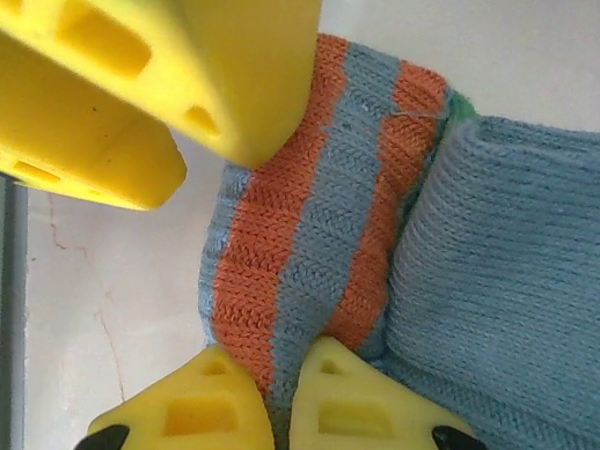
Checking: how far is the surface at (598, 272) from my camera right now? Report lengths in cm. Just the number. 7.8
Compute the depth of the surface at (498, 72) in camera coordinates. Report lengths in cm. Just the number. 10.1
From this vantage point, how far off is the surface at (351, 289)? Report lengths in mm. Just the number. 85
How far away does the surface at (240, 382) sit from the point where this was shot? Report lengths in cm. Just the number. 7.6
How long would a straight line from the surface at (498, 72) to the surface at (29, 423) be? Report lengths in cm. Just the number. 17.8
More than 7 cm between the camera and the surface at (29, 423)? yes
